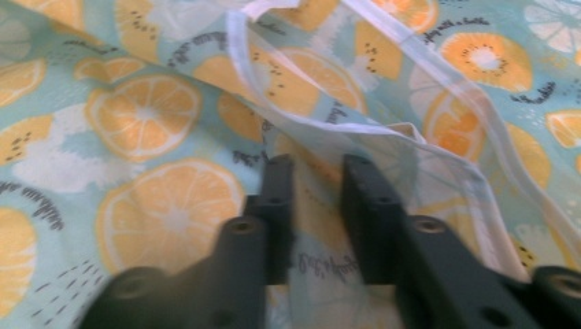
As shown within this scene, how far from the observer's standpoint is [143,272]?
62mm

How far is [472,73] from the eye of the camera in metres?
0.14

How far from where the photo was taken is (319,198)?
93 millimetres

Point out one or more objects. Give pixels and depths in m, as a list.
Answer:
- fruit-print bag [156,124]: 0.111 m

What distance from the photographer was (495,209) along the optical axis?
0.09m

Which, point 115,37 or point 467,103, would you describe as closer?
point 467,103

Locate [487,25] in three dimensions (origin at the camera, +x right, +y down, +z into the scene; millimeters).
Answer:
(106, -75, 159)

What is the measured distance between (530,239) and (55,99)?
0.19 meters

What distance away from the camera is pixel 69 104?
123 mm

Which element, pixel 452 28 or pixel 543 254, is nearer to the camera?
pixel 543 254

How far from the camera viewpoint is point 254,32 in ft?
0.46

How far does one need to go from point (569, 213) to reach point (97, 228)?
148mm

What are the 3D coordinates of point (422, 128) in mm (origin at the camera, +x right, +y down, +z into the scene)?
(47, -13, 104)

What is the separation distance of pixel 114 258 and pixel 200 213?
2.9cm

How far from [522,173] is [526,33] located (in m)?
0.11

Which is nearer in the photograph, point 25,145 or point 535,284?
point 535,284

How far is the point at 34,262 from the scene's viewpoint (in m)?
0.10

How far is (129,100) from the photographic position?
4.74 inches
